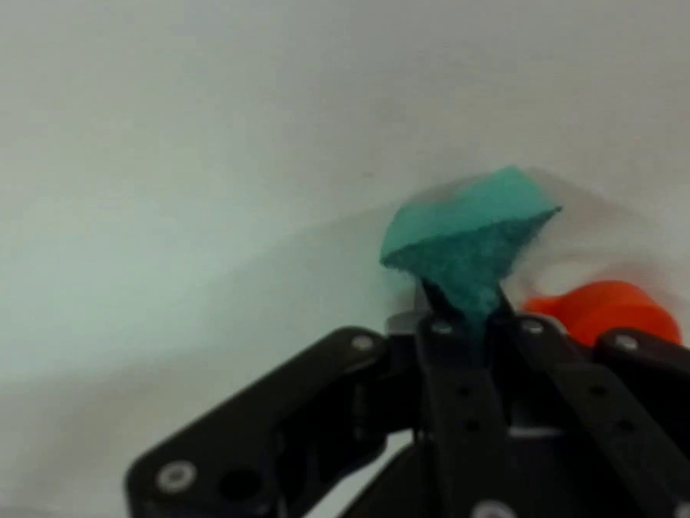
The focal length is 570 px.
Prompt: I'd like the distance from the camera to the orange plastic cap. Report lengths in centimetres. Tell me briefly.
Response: Relative to the camera, the orange plastic cap sits at a depth of 17.7 cm.

